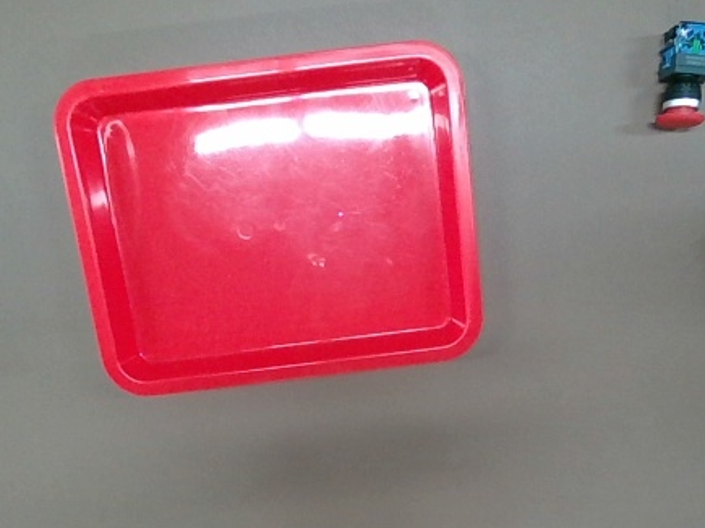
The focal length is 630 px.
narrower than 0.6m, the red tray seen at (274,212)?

Yes.

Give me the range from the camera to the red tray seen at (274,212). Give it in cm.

55cm.

